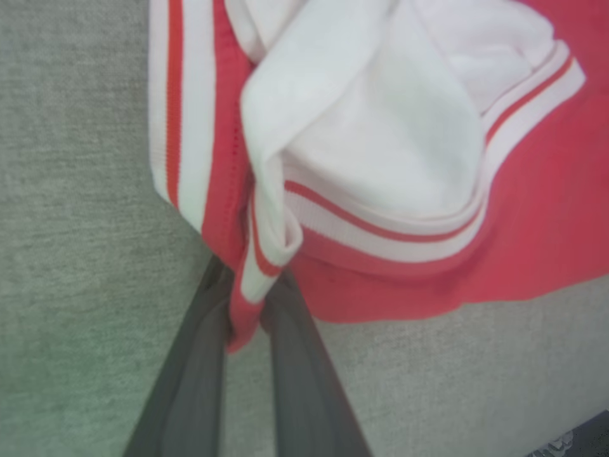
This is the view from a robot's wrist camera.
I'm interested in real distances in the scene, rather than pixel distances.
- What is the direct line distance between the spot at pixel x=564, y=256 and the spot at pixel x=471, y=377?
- ~2.7 in.
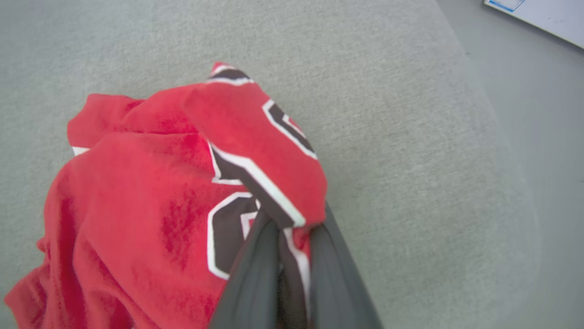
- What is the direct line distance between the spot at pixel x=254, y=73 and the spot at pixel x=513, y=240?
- ~8.8 in.
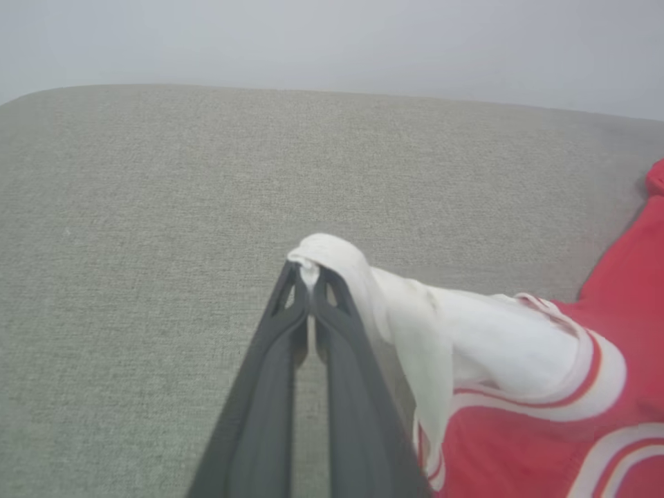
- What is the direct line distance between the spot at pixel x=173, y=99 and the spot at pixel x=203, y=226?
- ~8.8 in.
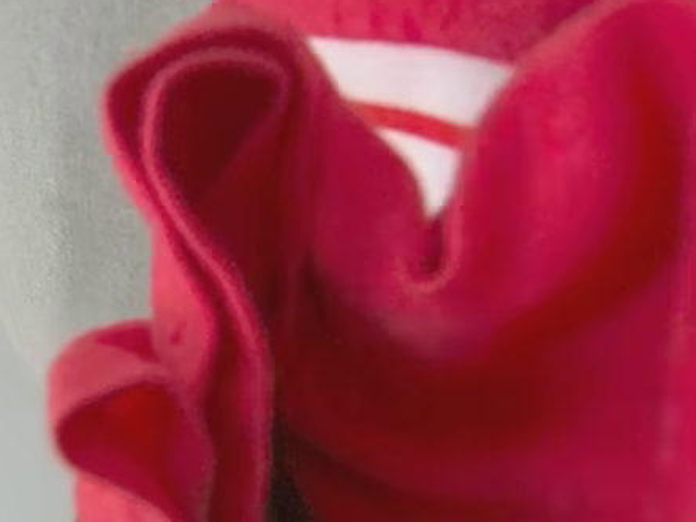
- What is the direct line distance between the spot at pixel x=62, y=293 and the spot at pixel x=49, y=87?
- ~3.4 in.
